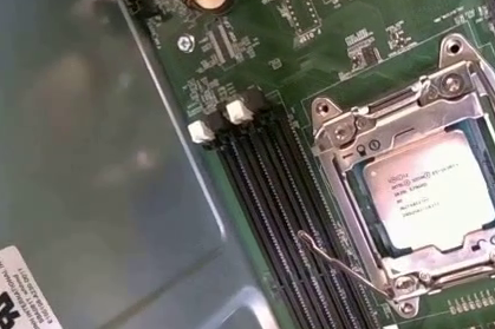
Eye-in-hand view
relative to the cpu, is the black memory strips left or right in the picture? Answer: Left
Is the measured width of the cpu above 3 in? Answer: No
